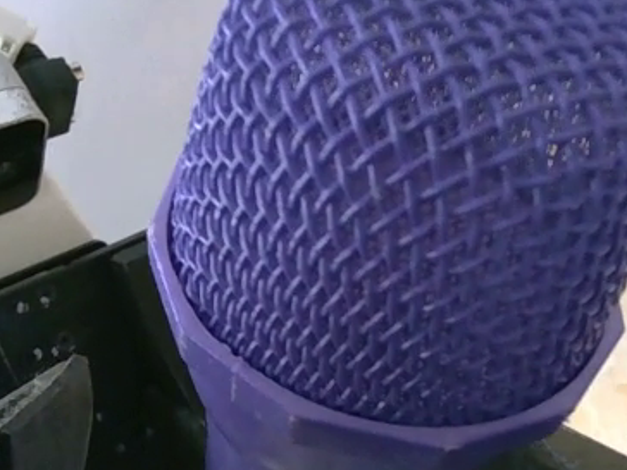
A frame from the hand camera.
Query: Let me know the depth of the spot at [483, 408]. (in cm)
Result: It's 6 cm away.
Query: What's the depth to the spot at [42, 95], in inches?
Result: Around 7 in.
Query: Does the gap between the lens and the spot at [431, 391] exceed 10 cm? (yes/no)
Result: No.
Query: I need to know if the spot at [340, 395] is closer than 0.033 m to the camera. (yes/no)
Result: No.
